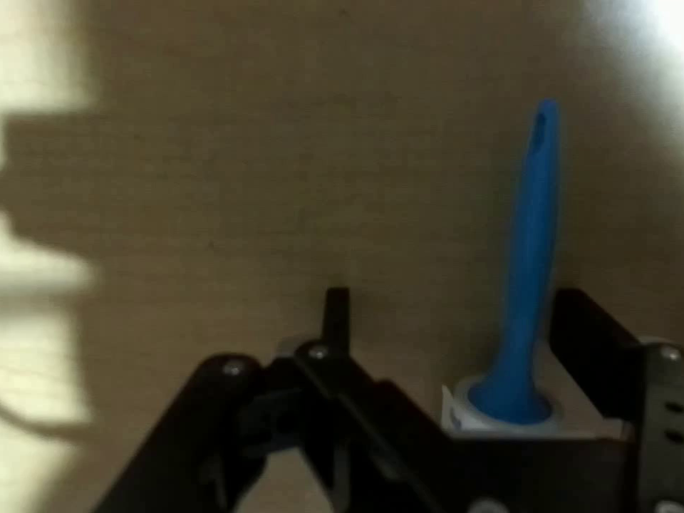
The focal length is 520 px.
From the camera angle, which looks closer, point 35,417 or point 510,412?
point 510,412

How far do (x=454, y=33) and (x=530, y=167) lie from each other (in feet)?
0.141

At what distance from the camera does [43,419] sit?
18.8 cm

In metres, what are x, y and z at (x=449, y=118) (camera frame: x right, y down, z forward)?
(0.031, -0.040, 0.151)

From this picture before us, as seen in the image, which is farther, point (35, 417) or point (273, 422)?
point (35, 417)

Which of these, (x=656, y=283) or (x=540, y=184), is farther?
(x=656, y=283)

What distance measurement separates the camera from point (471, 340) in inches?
6.70

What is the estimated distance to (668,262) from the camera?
15.9 cm

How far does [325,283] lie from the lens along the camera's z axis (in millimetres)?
168

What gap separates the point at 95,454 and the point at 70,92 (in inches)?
4.91

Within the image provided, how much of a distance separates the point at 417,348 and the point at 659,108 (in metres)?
0.101

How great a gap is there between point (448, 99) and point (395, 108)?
0.61 inches

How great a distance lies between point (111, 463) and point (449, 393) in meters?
0.124

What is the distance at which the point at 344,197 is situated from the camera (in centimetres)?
16.0

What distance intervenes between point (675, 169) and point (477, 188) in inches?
2.27

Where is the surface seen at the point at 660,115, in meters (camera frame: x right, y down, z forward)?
(0.091, -0.041, 0.148)

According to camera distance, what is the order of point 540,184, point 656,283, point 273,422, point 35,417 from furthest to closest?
1. point 35,417
2. point 656,283
3. point 540,184
4. point 273,422

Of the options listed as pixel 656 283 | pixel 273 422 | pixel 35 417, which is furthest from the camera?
pixel 35 417

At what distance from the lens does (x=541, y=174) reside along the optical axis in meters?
0.139

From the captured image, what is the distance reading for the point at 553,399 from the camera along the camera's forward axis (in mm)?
158

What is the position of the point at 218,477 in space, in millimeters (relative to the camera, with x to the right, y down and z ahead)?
(-22, 39, 92)

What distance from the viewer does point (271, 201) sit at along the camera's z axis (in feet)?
0.529

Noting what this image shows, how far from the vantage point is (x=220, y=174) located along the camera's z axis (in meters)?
0.160
